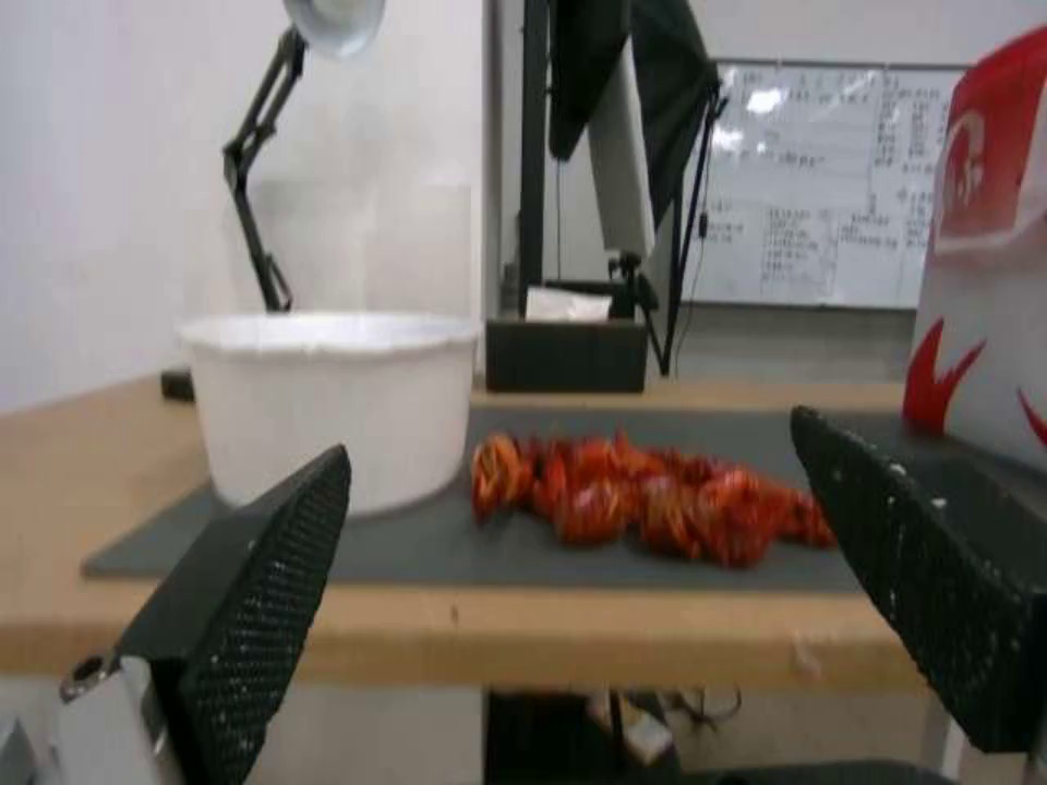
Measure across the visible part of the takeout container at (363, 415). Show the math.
Real size ≈ 18.7 cm
Opposite edges: (199, 415), (467, 415)
Apparent size = 467 − 199 = 268 px
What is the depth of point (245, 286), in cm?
87.1
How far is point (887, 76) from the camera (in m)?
2.470
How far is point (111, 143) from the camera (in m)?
0.834
